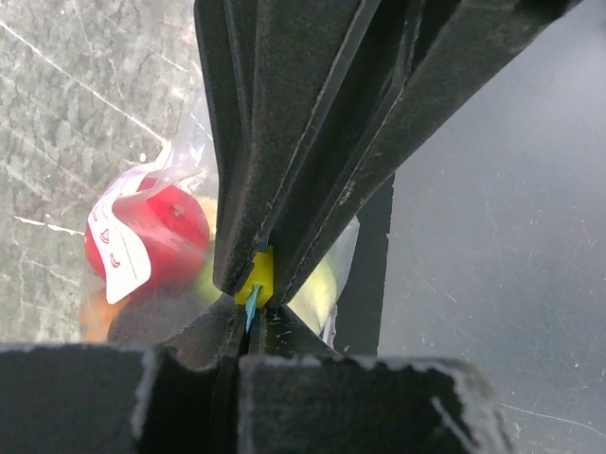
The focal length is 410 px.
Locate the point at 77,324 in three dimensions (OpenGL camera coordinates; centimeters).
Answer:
(-18.5, -8.0, -32.0)

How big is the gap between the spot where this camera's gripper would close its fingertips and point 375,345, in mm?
274

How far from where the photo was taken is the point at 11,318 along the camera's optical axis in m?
0.31

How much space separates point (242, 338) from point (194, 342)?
0.035ft

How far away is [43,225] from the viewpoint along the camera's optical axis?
0.33m

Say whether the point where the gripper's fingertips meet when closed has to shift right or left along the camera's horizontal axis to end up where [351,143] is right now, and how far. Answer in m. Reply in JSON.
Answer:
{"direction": "right", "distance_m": 0.025}

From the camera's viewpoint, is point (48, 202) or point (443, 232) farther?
point (443, 232)

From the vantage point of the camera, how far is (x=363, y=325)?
0.39 meters

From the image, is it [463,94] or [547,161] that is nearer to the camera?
[463,94]

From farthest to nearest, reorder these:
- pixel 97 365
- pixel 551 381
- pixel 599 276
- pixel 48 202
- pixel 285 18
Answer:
pixel 599 276
pixel 551 381
pixel 48 202
pixel 285 18
pixel 97 365

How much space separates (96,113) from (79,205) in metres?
0.09

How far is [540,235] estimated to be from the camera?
49.5cm

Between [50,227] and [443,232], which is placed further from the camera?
[443,232]

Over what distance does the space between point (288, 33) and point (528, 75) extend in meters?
0.61

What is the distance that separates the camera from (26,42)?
1.206ft

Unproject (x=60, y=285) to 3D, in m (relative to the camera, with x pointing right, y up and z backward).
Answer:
(-0.202, -0.048, -0.324)

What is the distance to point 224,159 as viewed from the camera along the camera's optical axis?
0.305 feet

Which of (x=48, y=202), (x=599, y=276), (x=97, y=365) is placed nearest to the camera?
(x=97, y=365)

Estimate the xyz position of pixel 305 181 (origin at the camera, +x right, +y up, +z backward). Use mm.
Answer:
(0, 10, -89)

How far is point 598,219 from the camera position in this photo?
53.1 centimetres

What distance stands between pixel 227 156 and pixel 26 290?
12.30 inches

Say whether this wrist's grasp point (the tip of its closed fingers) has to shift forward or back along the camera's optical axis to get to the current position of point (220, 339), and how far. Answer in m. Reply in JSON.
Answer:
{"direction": "back", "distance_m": 0.066}

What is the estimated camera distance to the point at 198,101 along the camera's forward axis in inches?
15.99

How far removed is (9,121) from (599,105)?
28.26 inches

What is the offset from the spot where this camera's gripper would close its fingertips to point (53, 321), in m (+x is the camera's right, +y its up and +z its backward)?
(-0.186, -0.058, -0.167)

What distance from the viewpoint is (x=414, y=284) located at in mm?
424

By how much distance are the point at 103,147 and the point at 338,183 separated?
0.35 meters
